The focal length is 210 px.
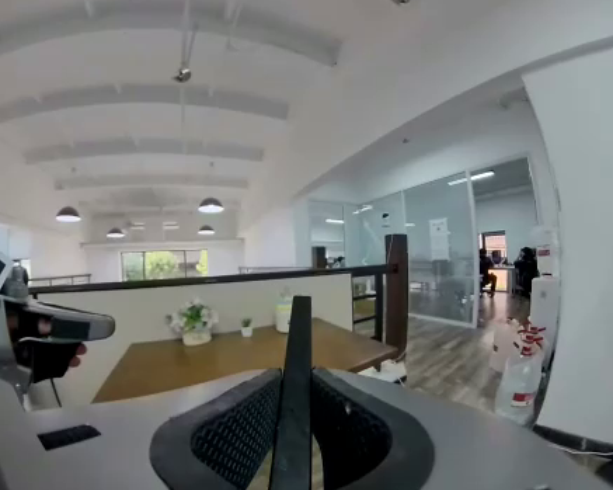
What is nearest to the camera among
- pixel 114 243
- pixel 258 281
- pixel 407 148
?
pixel 258 281

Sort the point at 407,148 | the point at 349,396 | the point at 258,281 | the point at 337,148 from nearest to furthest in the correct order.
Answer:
the point at 349,396 < the point at 258,281 < the point at 337,148 < the point at 407,148

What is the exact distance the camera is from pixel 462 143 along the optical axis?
2.664 m

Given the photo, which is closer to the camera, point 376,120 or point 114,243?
point 376,120

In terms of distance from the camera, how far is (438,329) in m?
2.728

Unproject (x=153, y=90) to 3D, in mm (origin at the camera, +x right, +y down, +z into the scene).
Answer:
(-2271, -2417, 2415)

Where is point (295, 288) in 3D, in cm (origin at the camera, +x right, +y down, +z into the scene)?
(-6.3, 24.9, 118.6)

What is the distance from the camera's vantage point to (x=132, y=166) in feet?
12.428

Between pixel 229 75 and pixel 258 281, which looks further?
pixel 229 75

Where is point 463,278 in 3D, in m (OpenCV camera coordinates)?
(2.404, 0.469, 2.799)

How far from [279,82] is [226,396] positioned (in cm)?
374.4

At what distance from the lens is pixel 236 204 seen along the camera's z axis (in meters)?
6.172

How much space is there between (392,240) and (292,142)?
2645 mm

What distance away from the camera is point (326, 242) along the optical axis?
4.402m

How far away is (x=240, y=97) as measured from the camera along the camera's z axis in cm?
308.3

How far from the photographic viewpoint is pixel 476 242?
8.744 ft

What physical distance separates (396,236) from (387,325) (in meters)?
0.767

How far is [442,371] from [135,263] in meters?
6.766

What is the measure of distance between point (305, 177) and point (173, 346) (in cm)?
287.1

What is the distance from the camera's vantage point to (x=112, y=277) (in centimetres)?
437.7

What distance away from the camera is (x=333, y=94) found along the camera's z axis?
7.976 ft

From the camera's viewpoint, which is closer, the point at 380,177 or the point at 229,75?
the point at 229,75
